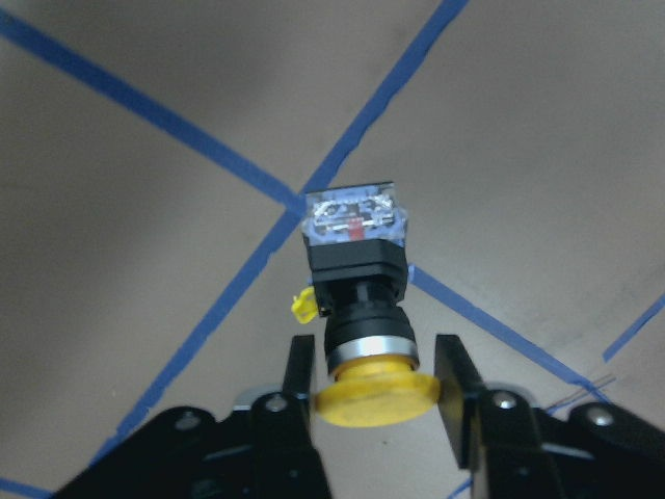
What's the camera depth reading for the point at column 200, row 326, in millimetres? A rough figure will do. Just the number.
261

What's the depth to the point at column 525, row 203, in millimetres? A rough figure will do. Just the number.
269

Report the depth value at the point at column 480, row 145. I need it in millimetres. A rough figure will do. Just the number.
249

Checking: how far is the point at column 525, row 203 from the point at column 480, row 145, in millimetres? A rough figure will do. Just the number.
46

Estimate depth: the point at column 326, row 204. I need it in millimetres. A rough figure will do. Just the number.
169

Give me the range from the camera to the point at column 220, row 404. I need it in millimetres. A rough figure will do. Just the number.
287

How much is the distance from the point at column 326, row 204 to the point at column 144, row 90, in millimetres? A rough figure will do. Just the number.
101

